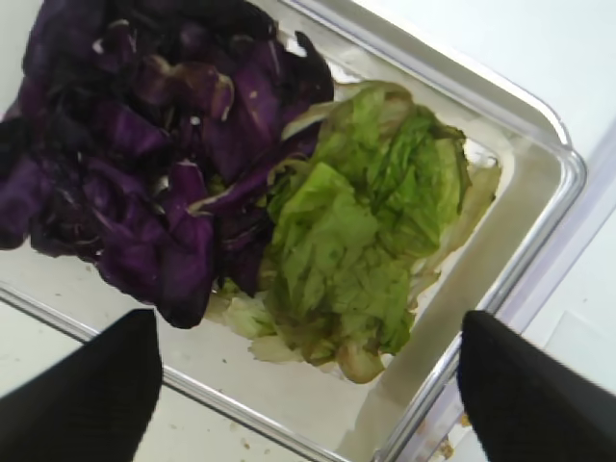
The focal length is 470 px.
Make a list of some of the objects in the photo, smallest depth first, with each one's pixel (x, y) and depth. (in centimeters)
1. green lettuce: [388, 190]; 16.8 cm
2. purple cabbage: [141, 141]; 17.1 cm
3. metal tray: [319, 416]; 22.4 cm

